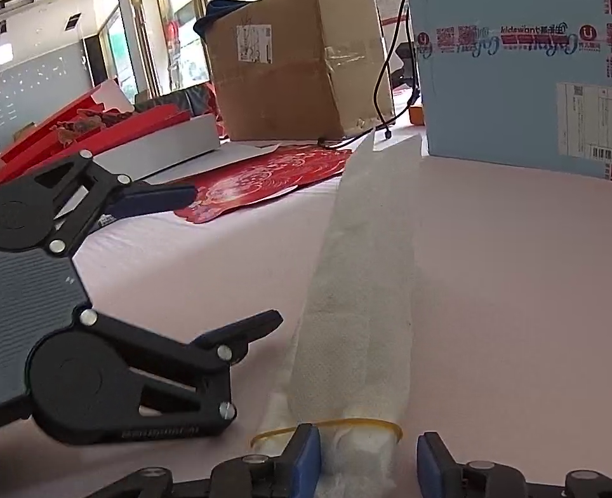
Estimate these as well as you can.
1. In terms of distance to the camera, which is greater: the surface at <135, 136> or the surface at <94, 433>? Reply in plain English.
It would be the surface at <135, 136>.
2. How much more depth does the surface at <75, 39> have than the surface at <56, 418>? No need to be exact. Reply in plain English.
5327 millimetres more distance.
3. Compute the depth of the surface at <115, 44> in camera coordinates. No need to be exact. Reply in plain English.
I'd say 5509 millimetres.
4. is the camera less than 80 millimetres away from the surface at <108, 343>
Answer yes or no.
No
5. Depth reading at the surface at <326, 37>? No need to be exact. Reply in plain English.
Roughly 715 millimetres from the viewpoint.
